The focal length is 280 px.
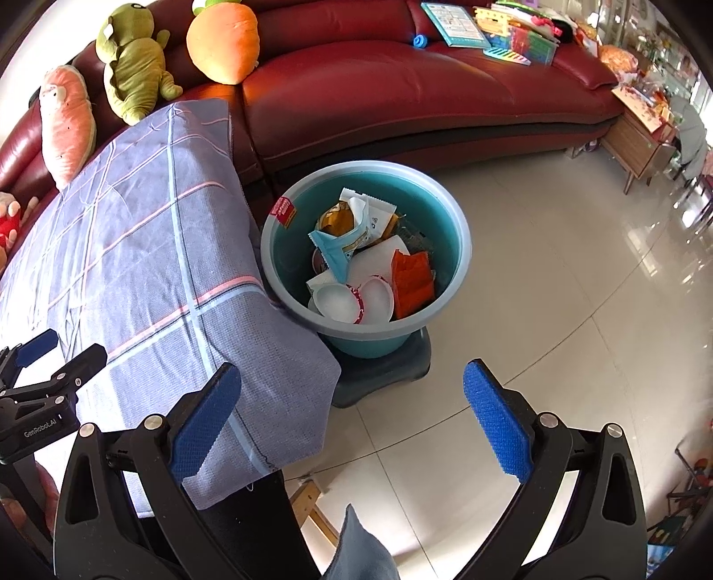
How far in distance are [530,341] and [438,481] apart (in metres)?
0.45

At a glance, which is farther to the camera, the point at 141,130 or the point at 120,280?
the point at 141,130

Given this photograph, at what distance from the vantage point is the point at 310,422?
0.590ft

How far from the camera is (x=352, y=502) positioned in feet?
1.67

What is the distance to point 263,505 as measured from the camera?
0.19m

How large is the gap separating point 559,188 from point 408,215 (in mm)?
1034

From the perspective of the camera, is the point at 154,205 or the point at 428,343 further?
the point at 428,343

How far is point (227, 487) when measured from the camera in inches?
5.66

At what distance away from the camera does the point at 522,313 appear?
67.8 cm

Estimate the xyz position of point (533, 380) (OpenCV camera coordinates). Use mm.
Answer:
(490, 249, 594)

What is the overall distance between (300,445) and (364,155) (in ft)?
2.02

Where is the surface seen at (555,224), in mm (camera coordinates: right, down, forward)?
(768, -241, 809)

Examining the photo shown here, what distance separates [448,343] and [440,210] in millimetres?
440

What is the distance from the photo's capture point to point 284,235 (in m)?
0.33

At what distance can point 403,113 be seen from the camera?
52.0cm

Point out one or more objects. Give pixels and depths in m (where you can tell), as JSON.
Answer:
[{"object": "wooden side table", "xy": [637, 142]}, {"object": "teal bucket", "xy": [450, 209], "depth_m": 0.301}, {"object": "red sofa", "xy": [401, 84], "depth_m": 0.496}, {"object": "orange packet", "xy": [411, 285], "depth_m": 0.323}]

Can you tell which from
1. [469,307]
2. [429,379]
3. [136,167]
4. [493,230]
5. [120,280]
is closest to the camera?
[120,280]

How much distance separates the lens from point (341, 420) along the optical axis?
0.60 meters
